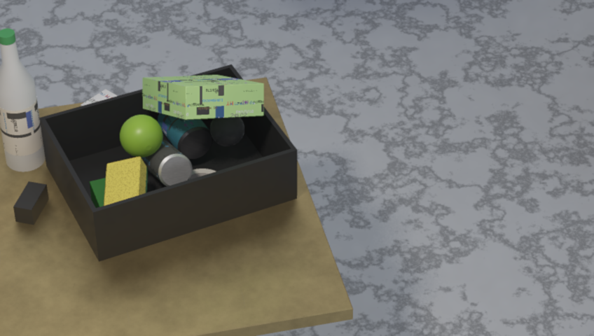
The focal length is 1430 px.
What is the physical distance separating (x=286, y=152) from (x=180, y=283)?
316mm

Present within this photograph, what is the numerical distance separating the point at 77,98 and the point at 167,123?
4.233 ft

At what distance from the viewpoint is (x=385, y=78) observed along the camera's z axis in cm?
408.2

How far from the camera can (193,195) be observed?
102.43 inches

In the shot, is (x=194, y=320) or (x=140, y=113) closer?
(x=194, y=320)

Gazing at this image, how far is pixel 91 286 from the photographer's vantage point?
2545mm

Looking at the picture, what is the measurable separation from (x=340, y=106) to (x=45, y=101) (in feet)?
2.693

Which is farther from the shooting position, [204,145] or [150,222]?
[204,145]

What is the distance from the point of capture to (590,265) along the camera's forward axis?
3.499m

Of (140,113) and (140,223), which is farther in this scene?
(140,113)

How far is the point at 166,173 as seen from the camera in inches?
104.79

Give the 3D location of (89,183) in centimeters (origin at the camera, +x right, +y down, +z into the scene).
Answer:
(-40.0, 2.9, 275.6)

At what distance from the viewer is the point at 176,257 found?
2603mm

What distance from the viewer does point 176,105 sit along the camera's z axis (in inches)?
103.39

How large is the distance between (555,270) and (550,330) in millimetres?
205

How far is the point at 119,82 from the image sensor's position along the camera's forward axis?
4061mm

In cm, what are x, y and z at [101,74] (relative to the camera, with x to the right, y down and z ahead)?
(-55.8, -26.7, 409.2)
